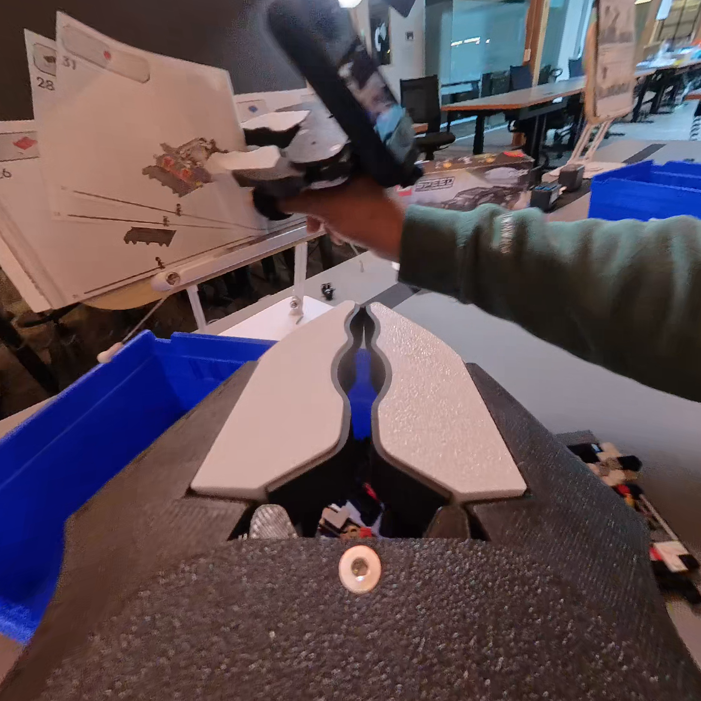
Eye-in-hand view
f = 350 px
In the actual world, the white stand at (x=240, y=254) is how far from the spot at (x=47, y=317), in cm? -> 241.3 centimetres
Which one is closer up, the blue bin at (x=88, y=432) or the green sleeve at (x=578, y=298)? -> the green sleeve
Now determine: the spot at (x=238, y=292) or the white stand at (x=240, y=254), which is farther from the camera? -> the spot at (x=238, y=292)
depth from camera for the spot at (x=672, y=495)
(in cm) -> 26.2 centimetres
